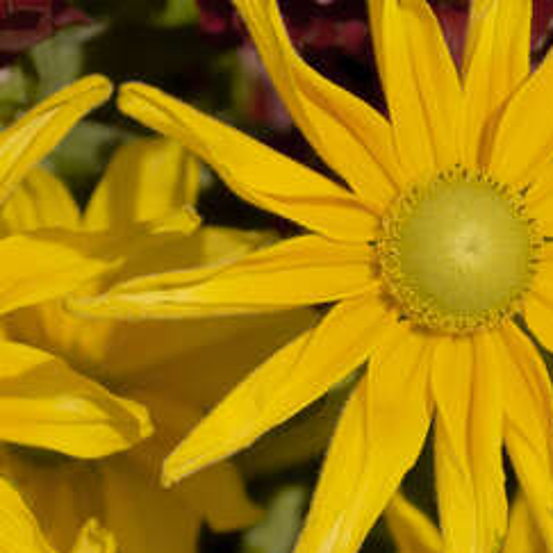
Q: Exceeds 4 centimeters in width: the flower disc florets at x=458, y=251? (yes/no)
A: no
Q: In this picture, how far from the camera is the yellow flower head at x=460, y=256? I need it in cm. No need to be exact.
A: ~41 centimeters
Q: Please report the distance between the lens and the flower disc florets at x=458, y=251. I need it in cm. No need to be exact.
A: ~41 centimeters
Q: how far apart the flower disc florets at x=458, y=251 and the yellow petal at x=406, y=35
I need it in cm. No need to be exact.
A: ~3 centimeters
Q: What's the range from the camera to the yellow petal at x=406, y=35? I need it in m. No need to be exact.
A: ~0.41 meters
